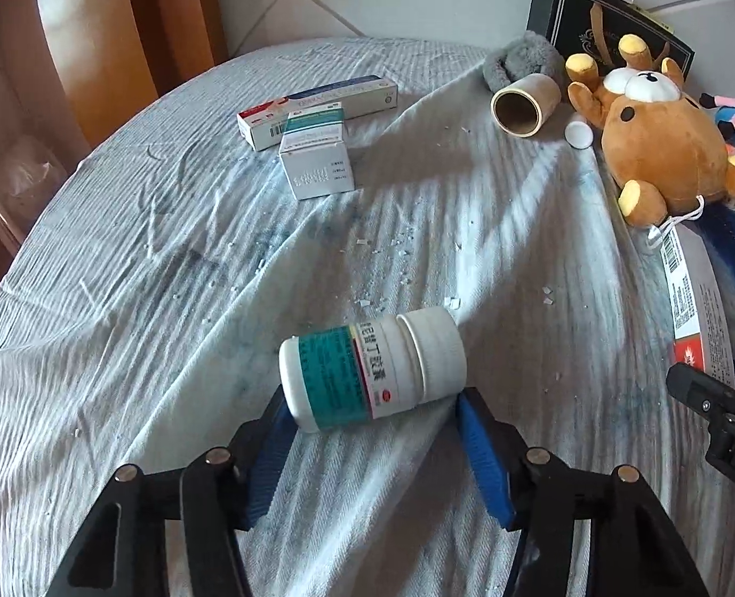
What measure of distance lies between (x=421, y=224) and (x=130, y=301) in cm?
16.4

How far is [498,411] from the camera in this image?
0.114 meters

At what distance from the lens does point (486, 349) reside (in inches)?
5.02

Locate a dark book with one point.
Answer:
[610,22]

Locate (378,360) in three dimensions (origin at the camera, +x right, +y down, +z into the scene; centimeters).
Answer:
(0.3, 1.8, 9.7)

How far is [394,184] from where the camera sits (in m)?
0.186

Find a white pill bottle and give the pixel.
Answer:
[370, 369]

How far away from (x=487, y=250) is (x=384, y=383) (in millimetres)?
96

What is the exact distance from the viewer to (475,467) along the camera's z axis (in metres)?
0.089

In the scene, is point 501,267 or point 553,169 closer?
point 501,267

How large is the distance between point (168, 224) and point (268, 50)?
0.444m

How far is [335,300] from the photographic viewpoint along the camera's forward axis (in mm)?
143

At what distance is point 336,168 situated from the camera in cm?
16.6

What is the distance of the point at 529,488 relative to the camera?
0.208 ft

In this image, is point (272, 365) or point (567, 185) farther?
point (567, 185)

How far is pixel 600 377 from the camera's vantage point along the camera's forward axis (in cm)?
11.8

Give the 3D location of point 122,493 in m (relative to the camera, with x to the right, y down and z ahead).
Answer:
(-0.060, 0.046, 0.052)

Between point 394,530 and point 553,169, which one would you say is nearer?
point 394,530

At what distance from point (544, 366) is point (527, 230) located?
81 millimetres
